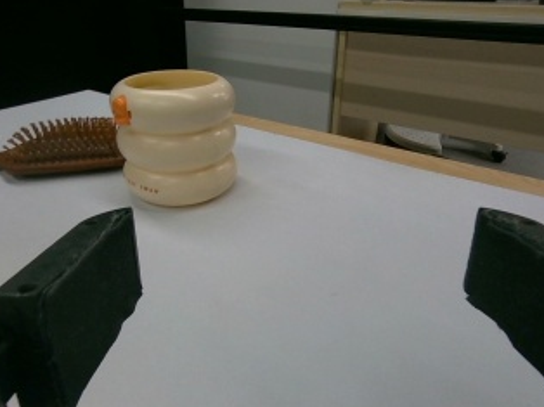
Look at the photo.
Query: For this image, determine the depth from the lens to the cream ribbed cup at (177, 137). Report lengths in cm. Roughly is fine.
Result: 29
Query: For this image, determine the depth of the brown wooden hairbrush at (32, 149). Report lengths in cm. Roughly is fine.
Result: 37
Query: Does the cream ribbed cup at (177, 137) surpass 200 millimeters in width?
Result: No
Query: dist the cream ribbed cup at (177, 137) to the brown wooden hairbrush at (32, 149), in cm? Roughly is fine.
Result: 18
